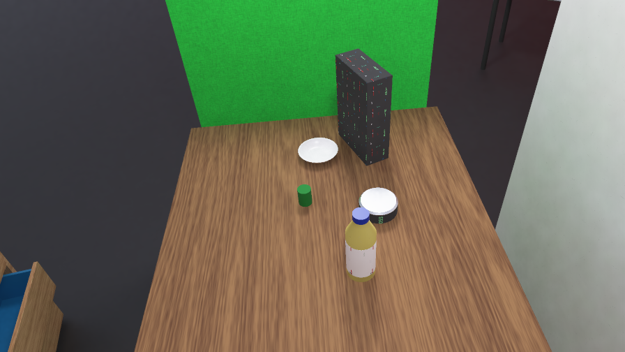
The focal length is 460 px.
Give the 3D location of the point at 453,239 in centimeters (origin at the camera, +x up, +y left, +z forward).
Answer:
(-13.2, -29.1, 94.0)

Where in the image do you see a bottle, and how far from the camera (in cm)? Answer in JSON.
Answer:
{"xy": [360, 246], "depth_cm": 81.0}

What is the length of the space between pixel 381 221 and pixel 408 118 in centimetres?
41.0

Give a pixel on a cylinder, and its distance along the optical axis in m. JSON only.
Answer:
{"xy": [304, 195], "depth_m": 1.018}

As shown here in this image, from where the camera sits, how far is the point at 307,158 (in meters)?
1.162

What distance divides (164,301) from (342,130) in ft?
1.995

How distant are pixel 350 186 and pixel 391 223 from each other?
5.81 inches

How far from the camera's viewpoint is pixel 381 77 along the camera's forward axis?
0.989 metres

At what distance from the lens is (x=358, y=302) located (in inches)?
33.31

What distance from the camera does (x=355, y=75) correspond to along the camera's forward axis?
1019mm

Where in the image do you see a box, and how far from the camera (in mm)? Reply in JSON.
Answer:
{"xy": [363, 105], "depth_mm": 1030}

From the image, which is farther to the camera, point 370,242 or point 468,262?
point 468,262

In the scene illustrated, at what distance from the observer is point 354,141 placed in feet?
3.788

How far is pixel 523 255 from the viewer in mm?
1474

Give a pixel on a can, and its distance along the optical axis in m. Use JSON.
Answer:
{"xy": [379, 204], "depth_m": 0.981}

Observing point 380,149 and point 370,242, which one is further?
point 380,149

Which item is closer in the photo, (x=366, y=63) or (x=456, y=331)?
(x=456, y=331)

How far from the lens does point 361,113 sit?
3.464 feet

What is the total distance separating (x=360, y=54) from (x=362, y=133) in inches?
7.29

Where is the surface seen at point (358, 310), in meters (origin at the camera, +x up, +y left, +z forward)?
(-0.246, -0.084, 0.834)

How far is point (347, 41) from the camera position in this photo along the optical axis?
4.300ft
